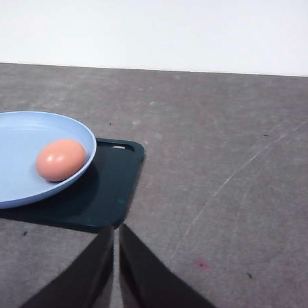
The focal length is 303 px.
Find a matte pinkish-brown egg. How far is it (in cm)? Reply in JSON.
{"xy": [61, 160], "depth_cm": 31.2}
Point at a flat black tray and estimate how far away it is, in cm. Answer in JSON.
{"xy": [103, 194], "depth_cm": 32.0}
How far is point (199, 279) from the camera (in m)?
0.239
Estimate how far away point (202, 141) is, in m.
0.421
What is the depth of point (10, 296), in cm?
22.8
